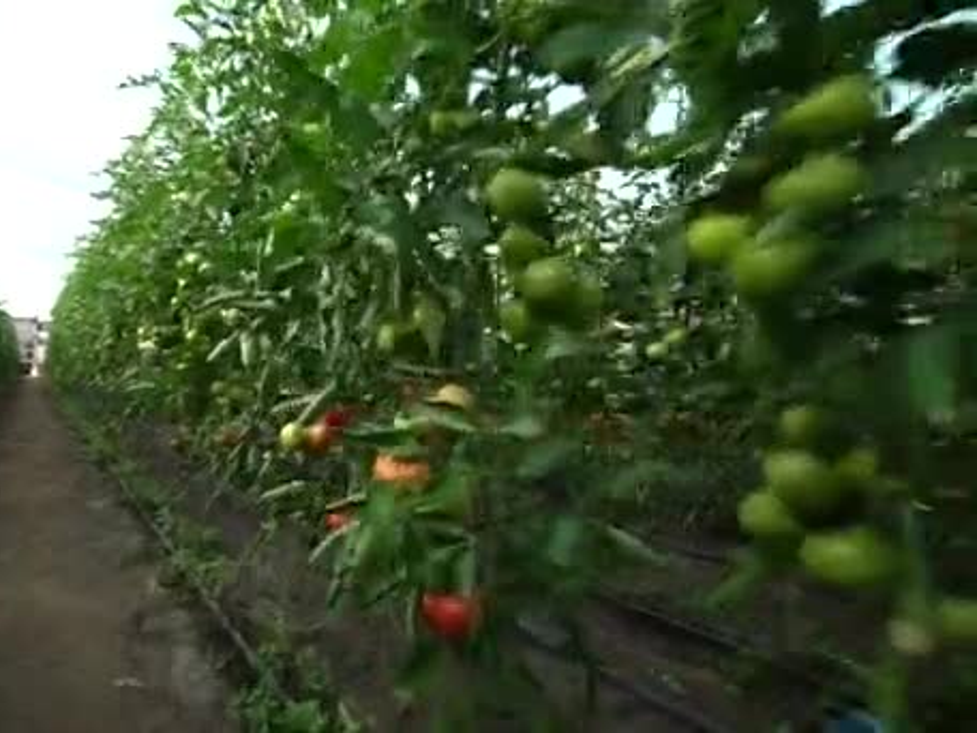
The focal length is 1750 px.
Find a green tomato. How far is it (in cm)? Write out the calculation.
Position in the image: (817, 185)
Edges: (765, 196), (866, 172)
Apparent size = sqrt((866 - 765)^2 + (196 - 172)^2) = 104 px
Actual size: about 6.8 cm
Distance from the camera = focal length * actual size / apparent size = 1750 * 6.8 / 104 = 114.4 cm
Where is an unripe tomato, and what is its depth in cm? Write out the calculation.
Position in the image: (849, 558)
Edges: (802, 554), (894, 562)
Apparent size = sqrt((894 - 802)^2 + (562 - 554)^2) = 92 px
Actual size: about 6.2 cm
Distance from the camera = focal length * actual size / apparent size = 1750 * 6.2 / 92 = 117.9 cm
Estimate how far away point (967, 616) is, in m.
1.123
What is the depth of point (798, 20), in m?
1.255
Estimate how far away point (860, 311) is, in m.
1.231
